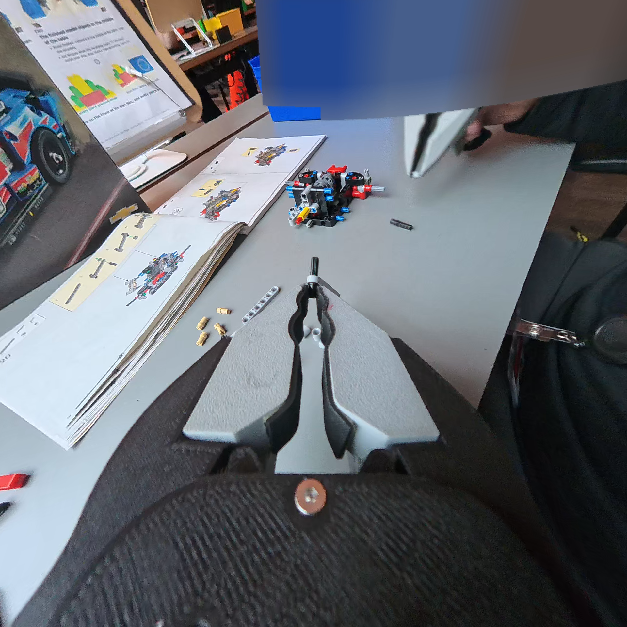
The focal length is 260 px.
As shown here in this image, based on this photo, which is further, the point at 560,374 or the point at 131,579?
the point at 560,374

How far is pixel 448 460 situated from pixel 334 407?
0.028 metres

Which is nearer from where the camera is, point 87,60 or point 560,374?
point 560,374

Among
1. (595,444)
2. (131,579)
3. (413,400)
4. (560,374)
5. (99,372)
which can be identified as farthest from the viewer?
(99,372)

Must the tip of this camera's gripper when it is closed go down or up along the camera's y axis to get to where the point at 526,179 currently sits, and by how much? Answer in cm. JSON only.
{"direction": "up", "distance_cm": 12.6}

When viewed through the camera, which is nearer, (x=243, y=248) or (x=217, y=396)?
(x=217, y=396)

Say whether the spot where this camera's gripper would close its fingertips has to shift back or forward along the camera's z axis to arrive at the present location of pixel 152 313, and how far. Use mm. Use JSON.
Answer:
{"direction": "forward", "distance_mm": 105}

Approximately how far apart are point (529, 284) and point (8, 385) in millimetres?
549

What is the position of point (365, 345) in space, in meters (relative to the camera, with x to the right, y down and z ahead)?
(0.018, 0.011, 0.092)

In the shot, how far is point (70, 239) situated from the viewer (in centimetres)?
34.9

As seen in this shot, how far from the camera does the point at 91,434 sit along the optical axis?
0.198 m

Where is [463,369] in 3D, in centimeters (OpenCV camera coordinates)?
(9.9, 3.7, 17.3)

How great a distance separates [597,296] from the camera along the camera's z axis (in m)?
0.201

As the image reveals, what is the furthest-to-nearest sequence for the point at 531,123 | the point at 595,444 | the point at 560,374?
the point at 531,123, the point at 560,374, the point at 595,444

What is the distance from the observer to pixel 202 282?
273 millimetres

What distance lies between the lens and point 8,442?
0.684 ft

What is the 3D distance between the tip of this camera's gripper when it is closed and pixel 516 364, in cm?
20.5

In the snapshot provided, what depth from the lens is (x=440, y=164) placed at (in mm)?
328

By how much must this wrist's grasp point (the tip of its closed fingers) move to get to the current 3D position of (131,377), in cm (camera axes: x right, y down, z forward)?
(-15.4, 6.9, 7.1)

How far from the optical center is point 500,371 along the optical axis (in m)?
0.231

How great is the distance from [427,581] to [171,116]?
2.050ft

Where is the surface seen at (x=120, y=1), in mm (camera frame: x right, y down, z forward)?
(-316, -510, 431)

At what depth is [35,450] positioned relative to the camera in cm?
19.9

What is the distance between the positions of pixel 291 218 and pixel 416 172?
0.133 m

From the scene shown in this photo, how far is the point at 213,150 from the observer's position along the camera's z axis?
1.763 ft

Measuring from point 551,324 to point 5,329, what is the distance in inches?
22.76

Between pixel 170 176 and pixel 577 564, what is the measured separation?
69.2cm
